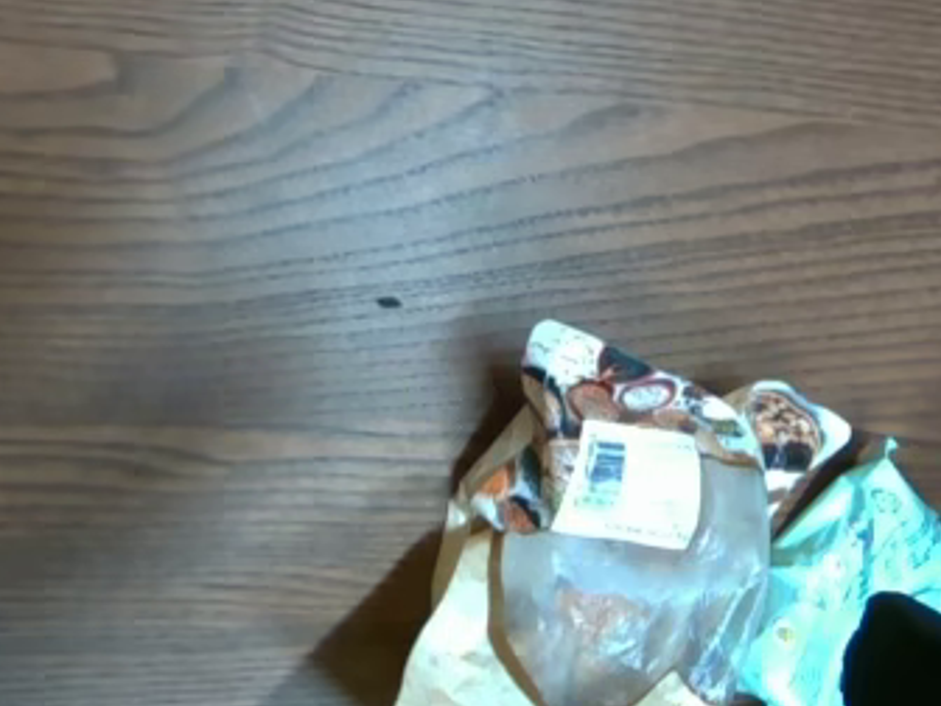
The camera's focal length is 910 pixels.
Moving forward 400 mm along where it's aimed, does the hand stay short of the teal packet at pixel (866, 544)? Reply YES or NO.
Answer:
NO
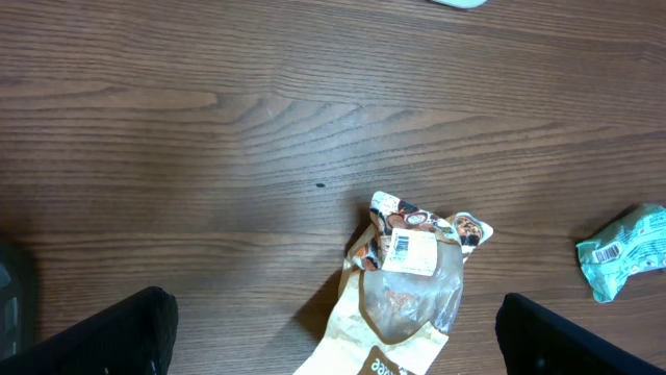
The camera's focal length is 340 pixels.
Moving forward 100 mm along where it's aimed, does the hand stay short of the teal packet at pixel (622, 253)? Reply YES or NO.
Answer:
YES
